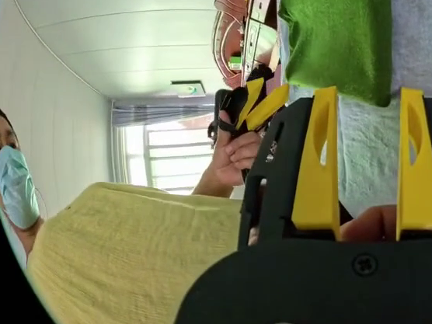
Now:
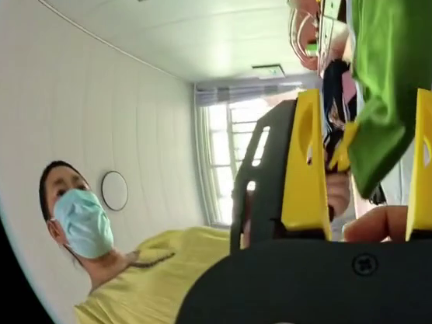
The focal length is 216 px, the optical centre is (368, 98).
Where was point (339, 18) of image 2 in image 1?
[266, 21]
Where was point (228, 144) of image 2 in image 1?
[145, 172]
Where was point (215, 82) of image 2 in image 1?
[133, 99]
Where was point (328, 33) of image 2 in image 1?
[253, 39]
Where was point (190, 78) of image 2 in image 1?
[107, 92]
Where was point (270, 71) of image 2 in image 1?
[191, 88]
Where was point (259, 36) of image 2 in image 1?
[181, 44]
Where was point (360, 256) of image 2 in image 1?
on the gripper
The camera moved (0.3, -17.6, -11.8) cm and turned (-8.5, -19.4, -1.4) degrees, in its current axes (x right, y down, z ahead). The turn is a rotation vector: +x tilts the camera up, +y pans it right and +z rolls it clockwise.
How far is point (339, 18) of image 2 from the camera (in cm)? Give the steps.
Match in image 1: (266, 21)
Lens distortion: too large to triangulate
Depth ≈ 170.9 cm
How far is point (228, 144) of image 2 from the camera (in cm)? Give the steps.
Match in image 1: (145, 172)
Lens distortion: too large to triangulate
Depth ≈ 362.1 cm
